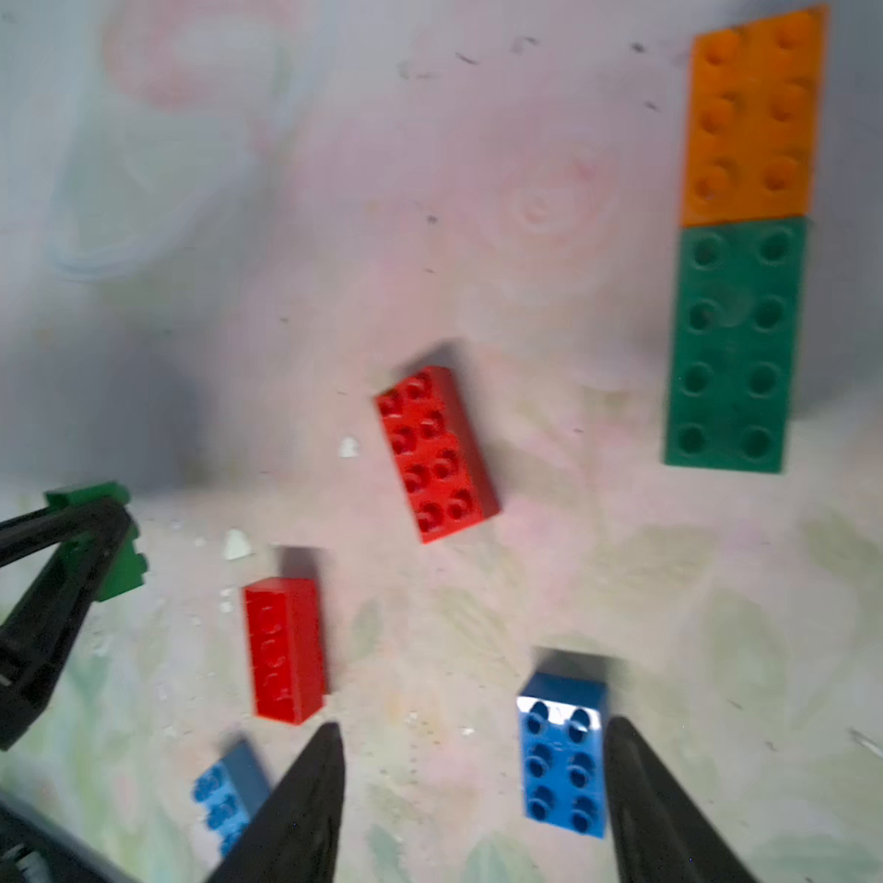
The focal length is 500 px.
Query: What's the left-right and up-down distance between where the gripper is pointing and the blue brick at 563,756? Measure in mm. Tell me briefly.
Result: That's 37 mm to the right and 91 mm down.
Query: Looking down the gripper's axis, how far ahead of the tips is the long green brick at 730,343? Measure in mm. Tell me briefly.
Result: 73 mm in the pointing direction.
Query: What is the full left/right, up/down, forward/back move of the jaws toward the orange brick at 748,115? Measure in mm. Tell me briefly.
Result: Approximately 74 mm to the right, 105 mm up and 93 mm forward.
Query: After a 41 mm push forward along its pointing axis, is the end effector still shy of the blue brick at 563,756? Answer yes or no.
Result: Yes
Query: wrist camera: gripper needs up or down to point at the long green brick at 730,343? Tell me briefly.
Result: Go up.
